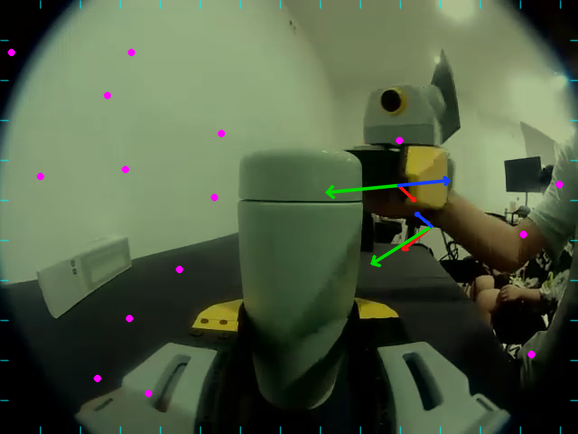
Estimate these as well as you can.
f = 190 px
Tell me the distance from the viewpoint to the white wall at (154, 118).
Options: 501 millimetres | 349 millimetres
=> 349 millimetres
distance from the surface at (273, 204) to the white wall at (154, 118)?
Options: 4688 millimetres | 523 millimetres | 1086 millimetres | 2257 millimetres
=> 523 millimetres
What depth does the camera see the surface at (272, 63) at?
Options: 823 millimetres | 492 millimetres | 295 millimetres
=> 823 millimetres
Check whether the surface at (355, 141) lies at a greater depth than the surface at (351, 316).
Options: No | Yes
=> Yes
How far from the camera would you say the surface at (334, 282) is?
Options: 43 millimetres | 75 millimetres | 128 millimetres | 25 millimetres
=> 75 millimetres
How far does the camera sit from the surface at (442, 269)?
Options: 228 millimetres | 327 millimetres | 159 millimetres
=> 327 millimetres
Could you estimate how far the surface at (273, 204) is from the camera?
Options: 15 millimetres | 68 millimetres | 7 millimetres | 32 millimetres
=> 68 millimetres
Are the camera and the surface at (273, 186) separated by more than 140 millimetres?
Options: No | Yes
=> No
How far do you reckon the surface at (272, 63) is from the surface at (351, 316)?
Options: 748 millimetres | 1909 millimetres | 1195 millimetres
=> 1195 millimetres
